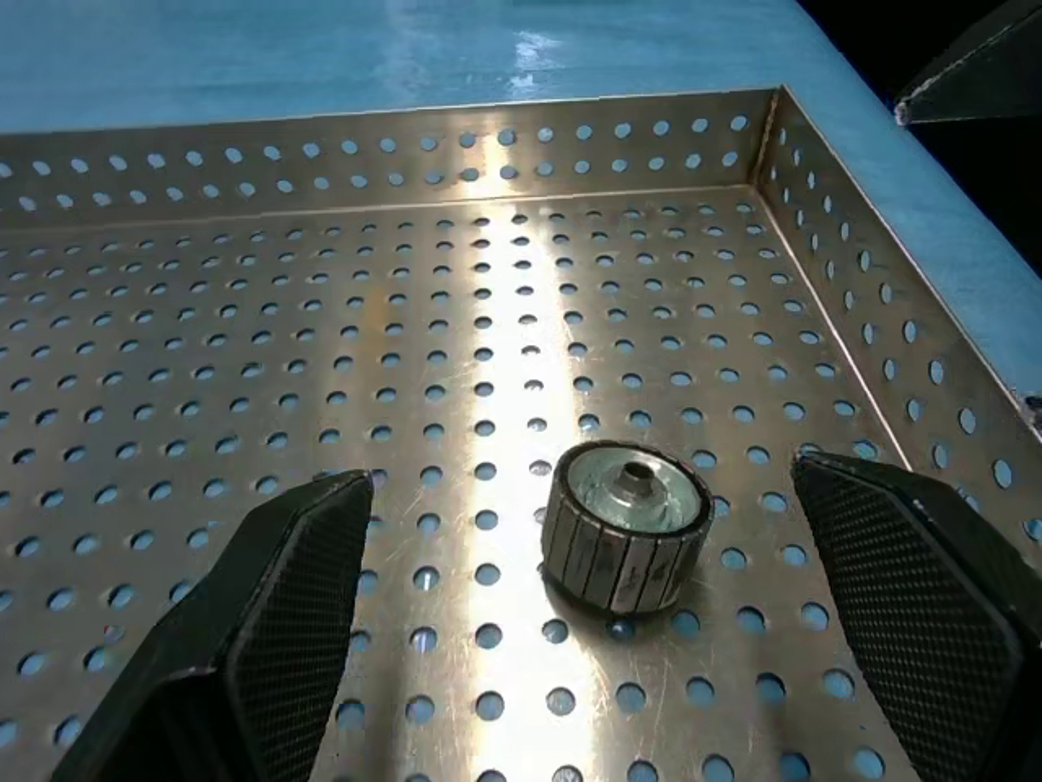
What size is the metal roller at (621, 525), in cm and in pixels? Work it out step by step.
True size: about 3.7 cm
Opposite edges: (592, 605), (651, 448)
Size in the image = sqrt((651 - 592)^2 + (605 - 448)^2) = 168 px
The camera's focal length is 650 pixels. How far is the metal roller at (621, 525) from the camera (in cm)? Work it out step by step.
Distance from the camera = focal length * true size / size in the image = 650 * 3.7 / 168 = 14.3 cm
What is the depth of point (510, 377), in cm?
19.8
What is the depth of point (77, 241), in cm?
24.6
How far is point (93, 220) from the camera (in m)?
0.25
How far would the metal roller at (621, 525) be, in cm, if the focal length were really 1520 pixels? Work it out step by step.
Distance from the camera = focal length * true size / size in the image = 1520 * 3.7 / 168 = 33.5 cm
